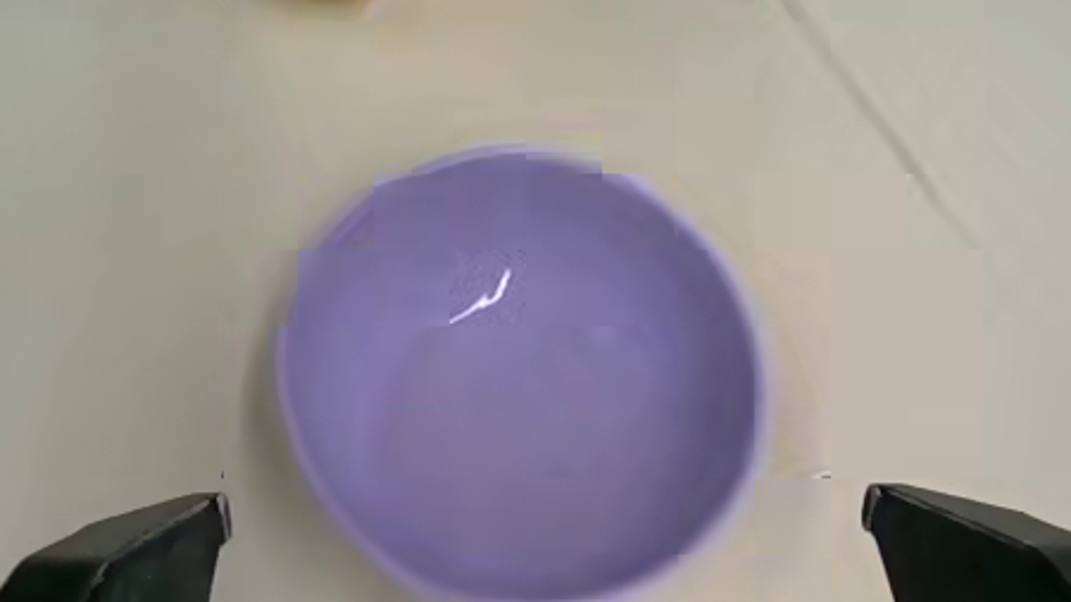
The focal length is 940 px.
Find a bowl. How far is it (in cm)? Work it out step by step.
Location: (522, 381)
Opposite edges: (353, 207), (684, 552)
Size in the image = √((684 - 353)² + (552 - 207)²) = 478 px
True size ≈ 12.9 cm
Distance from the camera = focal length × true size / size in the image = 940 × 12.9 / 478 = 25.4 cm
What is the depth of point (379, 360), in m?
0.27
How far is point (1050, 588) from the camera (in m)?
0.07
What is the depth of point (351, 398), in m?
0.26
